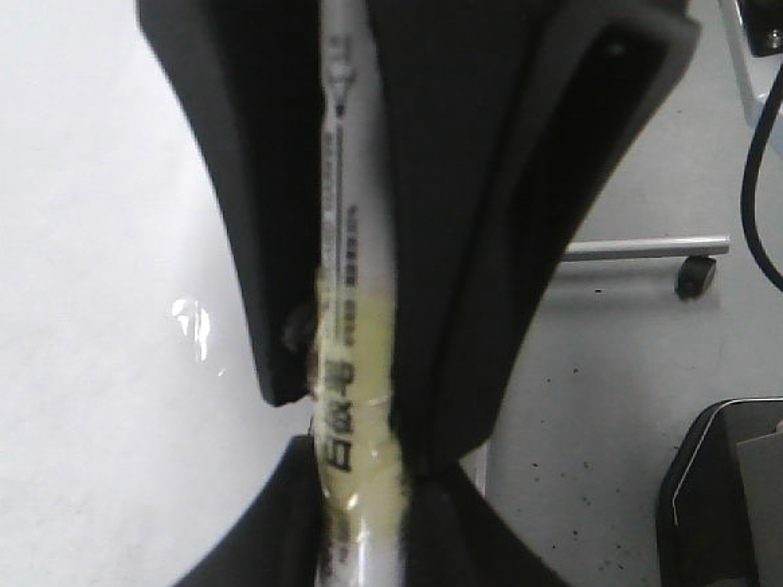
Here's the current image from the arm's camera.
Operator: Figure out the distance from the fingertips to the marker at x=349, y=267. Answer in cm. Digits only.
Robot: 4.9
